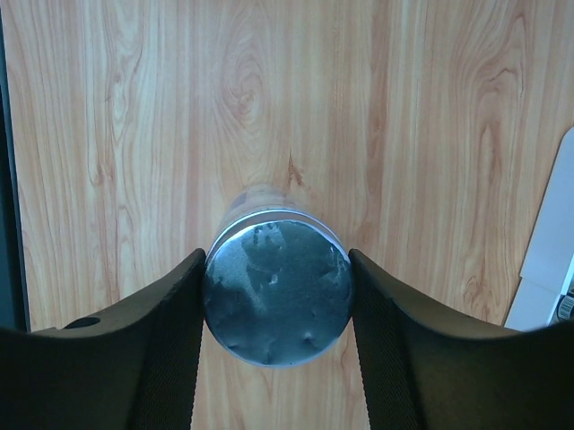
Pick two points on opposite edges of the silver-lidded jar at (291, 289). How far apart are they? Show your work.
Physical size ≈ 5.3 cm
Opposite edges: (211, 250), (348, 318)
Size in pixels = sqrt((348 - 211)^2 + (318 - 250)^2) = 153 px
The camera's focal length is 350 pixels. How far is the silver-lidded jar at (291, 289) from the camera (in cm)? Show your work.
Depth = focal length * physical size / size in pixels = 350 * 5.3 / 153 = 12.1 cm
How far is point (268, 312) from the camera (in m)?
0.12
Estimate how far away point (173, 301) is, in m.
0.09
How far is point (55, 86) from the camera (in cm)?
24.3
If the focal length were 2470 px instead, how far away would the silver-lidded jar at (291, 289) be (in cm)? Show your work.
Depth = focal length * physical size / size in pixels = 2470 * 5.3 / 153 = 85.6 cm
